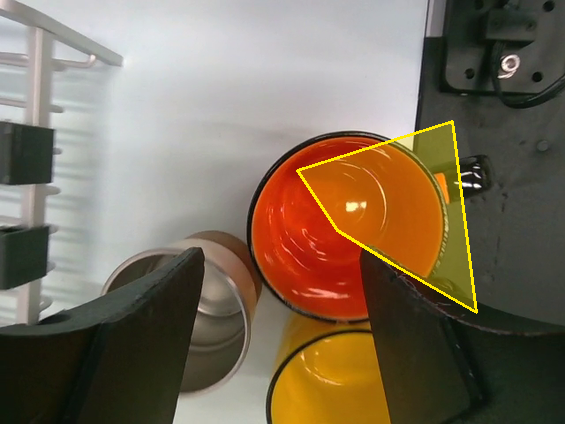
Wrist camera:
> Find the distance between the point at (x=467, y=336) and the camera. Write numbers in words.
Six centimetres
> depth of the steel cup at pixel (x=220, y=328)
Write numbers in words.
Twenty-three centimetres
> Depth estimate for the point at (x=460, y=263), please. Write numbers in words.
Twenty-four centimetres
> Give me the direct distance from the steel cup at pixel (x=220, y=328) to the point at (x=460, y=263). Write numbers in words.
Seventeen centimetres
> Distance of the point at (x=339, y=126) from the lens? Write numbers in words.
Twenty-three centimetres
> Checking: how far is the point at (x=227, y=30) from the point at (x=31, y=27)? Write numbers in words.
Eleven centimetres
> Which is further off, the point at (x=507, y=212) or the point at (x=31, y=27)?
The point at (x=507, y=212)
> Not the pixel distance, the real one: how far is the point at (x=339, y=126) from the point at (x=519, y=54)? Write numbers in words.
Twelve centimetres
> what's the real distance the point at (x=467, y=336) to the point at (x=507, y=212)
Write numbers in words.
Twenty centimetres
